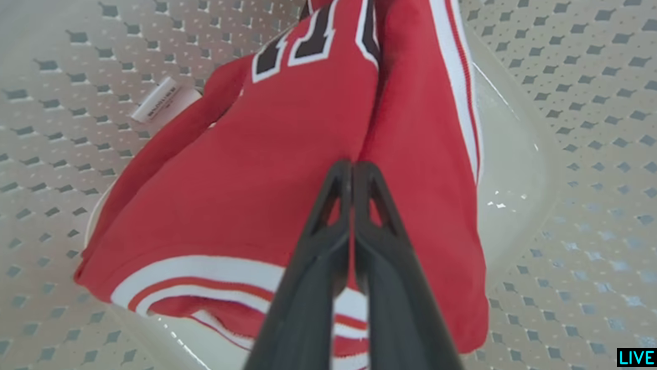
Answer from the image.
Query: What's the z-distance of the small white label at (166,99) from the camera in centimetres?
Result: 21.8 cm
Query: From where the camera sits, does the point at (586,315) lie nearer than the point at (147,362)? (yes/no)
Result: yes
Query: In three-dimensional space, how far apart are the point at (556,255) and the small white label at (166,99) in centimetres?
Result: 21.4 cm
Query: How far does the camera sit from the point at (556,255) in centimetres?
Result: 19.0 cm
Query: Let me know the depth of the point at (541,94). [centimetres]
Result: 20.9 cm
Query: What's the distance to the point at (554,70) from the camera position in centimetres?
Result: 19.3 cm
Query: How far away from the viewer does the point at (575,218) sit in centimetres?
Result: 19.2 cm
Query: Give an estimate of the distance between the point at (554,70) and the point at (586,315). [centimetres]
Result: 11.6 cm
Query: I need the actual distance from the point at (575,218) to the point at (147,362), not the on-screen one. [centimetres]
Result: 22.5 cm
